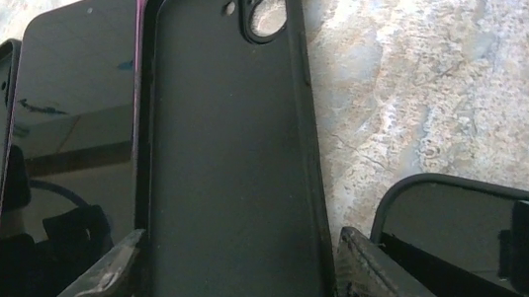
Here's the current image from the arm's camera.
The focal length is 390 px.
Prompt: Seen from the camera, does reaching the cased phone at (471, 247) from its left put the hand between the purple phone at (75, 158) and the cased phone at (471, 247)?
Response: Yes

Prompt: Suppose the cased phone at (471, 247) slid a tiny bit right within the picture. Would its on-screen distance from the purple phone at (75, 158) grow?
Response: Yes

Prompt: If the camera's near clipping plane were pushed steadily outward, which of the cased phone at (471, 247) or the purple phone at (75, 158) would get clipped first?
Response: The cased phone

Prompt: After exchanging the positions of the purple phone at (75, 158) and the cased phone at (471, 247), would the camera see the cased phone at (471, 247) as the more distant of the two?
Response: Yes

